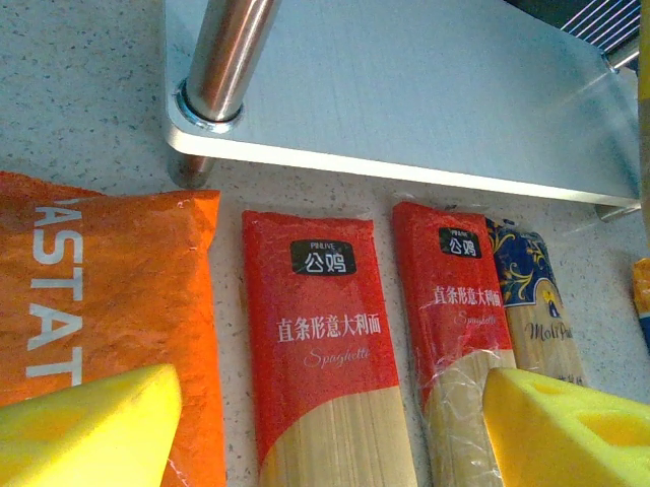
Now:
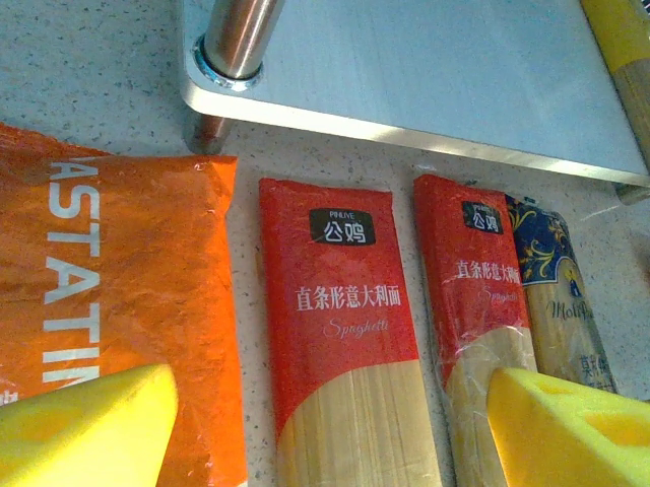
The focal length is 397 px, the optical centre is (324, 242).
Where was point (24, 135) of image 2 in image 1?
[10, 177]
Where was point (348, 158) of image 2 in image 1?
[331, 186]
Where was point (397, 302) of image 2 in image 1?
[377, 330]
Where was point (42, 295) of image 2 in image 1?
[25, 342]
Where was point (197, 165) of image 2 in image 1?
[180, 203]
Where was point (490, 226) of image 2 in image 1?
[467, 251]
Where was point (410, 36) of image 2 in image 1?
[389, 70]
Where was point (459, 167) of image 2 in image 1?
[440, 191]
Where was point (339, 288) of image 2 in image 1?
[320, 318]
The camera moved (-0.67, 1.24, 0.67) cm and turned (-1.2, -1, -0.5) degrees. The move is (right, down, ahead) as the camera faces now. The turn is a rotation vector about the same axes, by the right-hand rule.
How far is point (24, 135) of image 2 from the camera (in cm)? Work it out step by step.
Match in image 1: (10, 177)
Lens distortion: small
Without the rotation = (10, 177) rotated by (1.2, 1, 0.5) degrees = (21, 167)
Disparity in y = 167 − 135 = 32 px
Pixels from centre = 167 − 242 = -75 px
Depth = (focal length × move down − pixels from centre × move ahead) ÷ disparity = (397 × 1.24 − (-75) × 0.67) ÷ 32 = (492.28 − (-50.25)) ÷ 32 = 542.53 ÷ 32 = 17.0 cm
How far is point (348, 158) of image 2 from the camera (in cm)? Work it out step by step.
Match in image 1: (331, 186)
Lens distortion: small
Without the rotation = (331, 186) rotated by (1.2, 1, 0.5) degrees = (338, 178)
Disparity in y = 178 − 158 = 20 px
Pixels from centre = 178 − 242 = -64 px
Depth = (focal length × move down − pixels from centre × move ahead) ÷ disparity = (397 × 1.24 − (-64) × 0.67) ÷ 20 = (492.28 − (-42.88)) ÷ 20 = 535.16 ÷ 20 = 26.8 cm
